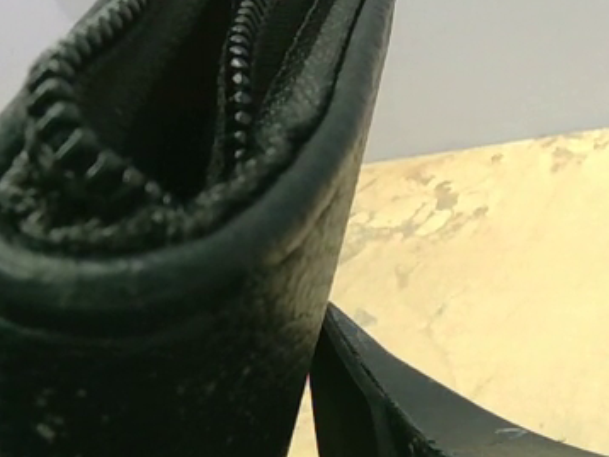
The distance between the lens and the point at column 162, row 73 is 7.7 cm.
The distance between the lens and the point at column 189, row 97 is 8.2 cm.
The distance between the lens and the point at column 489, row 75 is 73.5 cm.
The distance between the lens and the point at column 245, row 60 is 8.6 cm.
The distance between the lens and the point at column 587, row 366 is 55.3 cm.
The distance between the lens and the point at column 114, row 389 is 5.4 cm.
